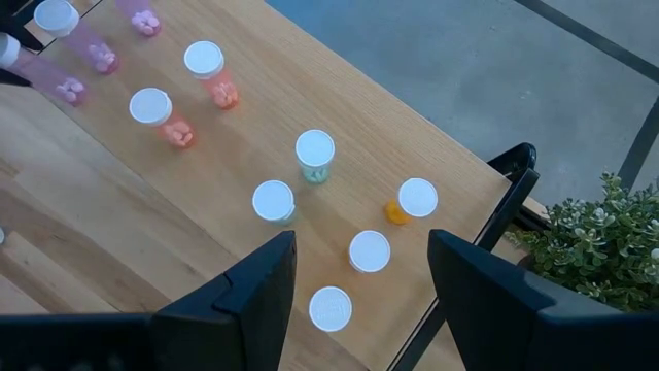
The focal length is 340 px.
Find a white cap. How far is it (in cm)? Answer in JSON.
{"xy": [331, 304], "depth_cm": 20.3}
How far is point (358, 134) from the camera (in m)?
0.29
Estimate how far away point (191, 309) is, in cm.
5.8
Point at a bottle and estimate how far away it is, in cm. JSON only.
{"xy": [58, 20], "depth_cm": 23.7}
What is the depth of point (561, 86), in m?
1.48
